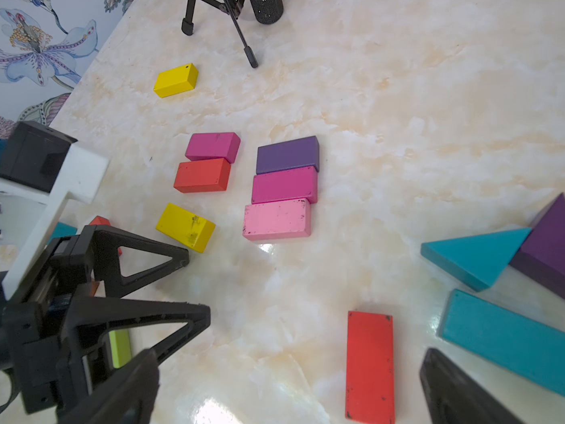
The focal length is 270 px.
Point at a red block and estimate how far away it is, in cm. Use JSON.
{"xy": [371, 328], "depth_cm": 18.1}
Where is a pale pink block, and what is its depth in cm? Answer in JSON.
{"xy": [280, 219], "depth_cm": 23.5}
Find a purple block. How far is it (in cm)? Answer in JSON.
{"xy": [553, 258], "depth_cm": 14.8}
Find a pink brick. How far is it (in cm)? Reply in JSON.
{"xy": [210, 146], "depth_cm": 30.0}
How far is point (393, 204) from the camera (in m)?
0.220
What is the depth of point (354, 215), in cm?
22.8
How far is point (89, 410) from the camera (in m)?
0.062
